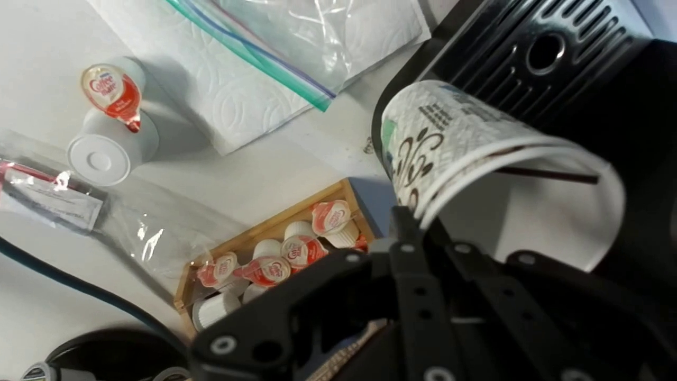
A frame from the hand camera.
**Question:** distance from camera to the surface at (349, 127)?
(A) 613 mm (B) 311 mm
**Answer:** (B) 311 mm

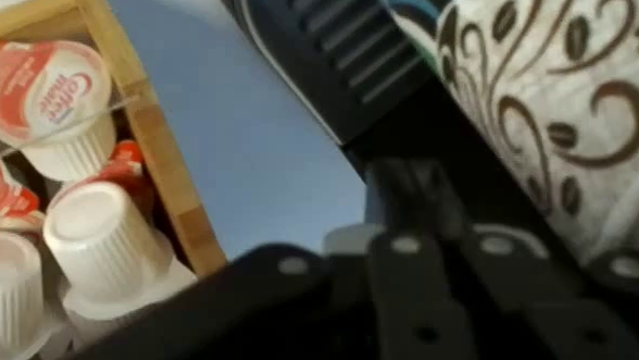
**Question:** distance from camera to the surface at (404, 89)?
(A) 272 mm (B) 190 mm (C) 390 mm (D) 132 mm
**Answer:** (A) 272 mm

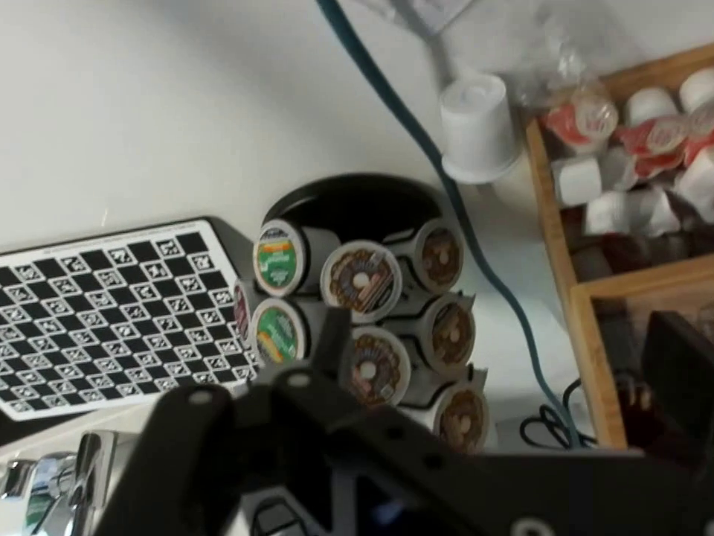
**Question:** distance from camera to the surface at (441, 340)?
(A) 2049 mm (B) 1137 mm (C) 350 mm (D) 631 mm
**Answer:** (C) 350 mm

